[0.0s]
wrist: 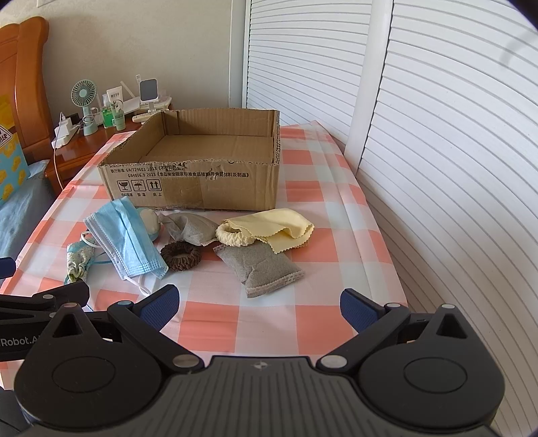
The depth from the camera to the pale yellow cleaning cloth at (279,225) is 29 cm.
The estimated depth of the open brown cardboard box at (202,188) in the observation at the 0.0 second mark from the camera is 32 cm.
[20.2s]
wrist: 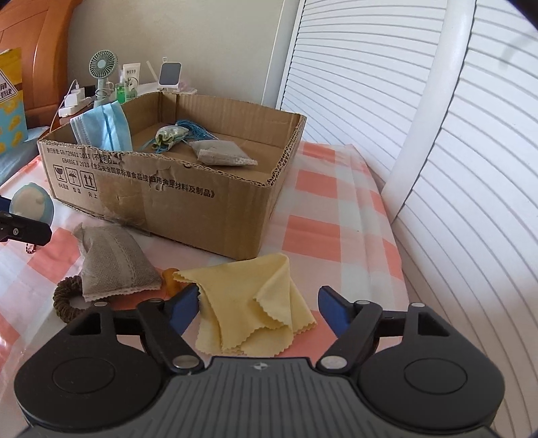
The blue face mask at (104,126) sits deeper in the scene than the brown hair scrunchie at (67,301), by 7 cm.
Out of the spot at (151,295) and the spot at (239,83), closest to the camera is the spot at (151,295).
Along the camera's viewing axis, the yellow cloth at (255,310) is 15 cm out.
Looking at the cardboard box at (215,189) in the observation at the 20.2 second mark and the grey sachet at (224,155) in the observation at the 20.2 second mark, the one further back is the grey sachet.
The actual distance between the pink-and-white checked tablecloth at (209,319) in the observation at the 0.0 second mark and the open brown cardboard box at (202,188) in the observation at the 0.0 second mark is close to 17 cm.
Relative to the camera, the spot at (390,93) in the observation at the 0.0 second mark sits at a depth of 34 cm.
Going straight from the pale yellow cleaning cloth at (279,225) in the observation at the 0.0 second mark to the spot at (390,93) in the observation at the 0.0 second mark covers 31 cm.
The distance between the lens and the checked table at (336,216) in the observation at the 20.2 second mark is 28 cm.
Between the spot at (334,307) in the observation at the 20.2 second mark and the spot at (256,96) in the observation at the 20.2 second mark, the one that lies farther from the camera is the spot at (256,96) in the observation at the 20.2 second mark.
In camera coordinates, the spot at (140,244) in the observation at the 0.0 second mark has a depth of 24 cm.
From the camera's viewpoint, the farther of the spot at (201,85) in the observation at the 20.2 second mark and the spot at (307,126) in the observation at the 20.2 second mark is the spot at (201,85) in the observation at the 20.2 second mark.
